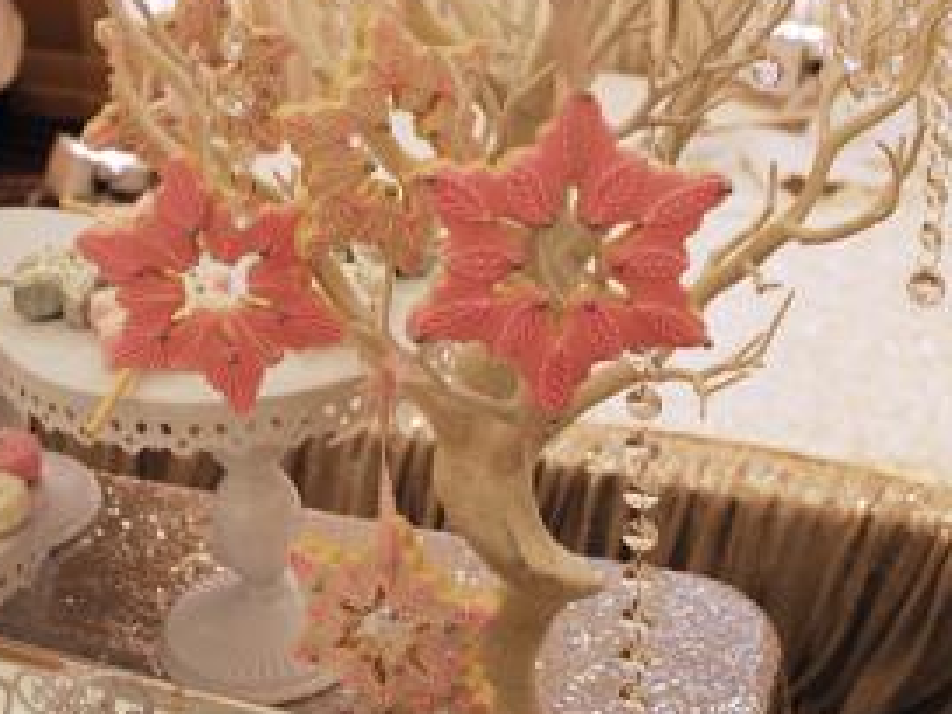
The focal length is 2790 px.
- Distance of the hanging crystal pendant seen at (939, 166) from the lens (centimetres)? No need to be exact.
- 129 cm
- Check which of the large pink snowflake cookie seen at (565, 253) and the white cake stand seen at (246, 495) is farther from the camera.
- The white cake stand
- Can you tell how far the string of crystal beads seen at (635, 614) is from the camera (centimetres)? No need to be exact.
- 111 cm
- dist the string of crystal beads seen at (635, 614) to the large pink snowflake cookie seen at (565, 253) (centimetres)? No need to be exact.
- 20 cm
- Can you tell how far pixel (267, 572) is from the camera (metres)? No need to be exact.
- 1.34 m
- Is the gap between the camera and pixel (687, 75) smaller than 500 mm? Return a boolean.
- False
